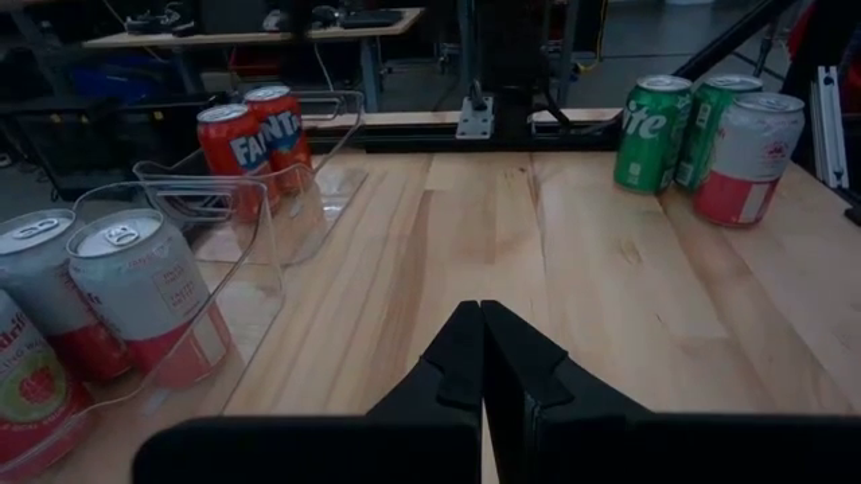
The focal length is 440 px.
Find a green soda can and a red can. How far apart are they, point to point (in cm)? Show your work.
Green soda can: pixel (659, 98), depth ≈ 45.5 cm
Red can: pixel (229, 127), depth ≈ 46.0 cm
Gap across the image ≈ 45.6 cm
Depth gap = 46.0 - 45.5 = 0.5 cm
Total distance = sqrt(gap across the image^2 + depth gap^2) = sqrt(45.6^2 + 0.5^2) = 45.6 cm
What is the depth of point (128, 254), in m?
0.259
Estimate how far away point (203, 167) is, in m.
0.497
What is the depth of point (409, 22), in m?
2.272
